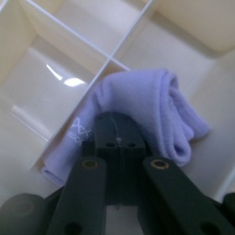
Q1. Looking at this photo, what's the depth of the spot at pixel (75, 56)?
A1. around 13.2 cm

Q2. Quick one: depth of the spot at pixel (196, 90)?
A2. around 15.2 cm

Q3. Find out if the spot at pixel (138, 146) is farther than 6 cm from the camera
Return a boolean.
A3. true

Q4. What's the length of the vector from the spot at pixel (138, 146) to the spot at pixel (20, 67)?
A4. around 10.8 cm

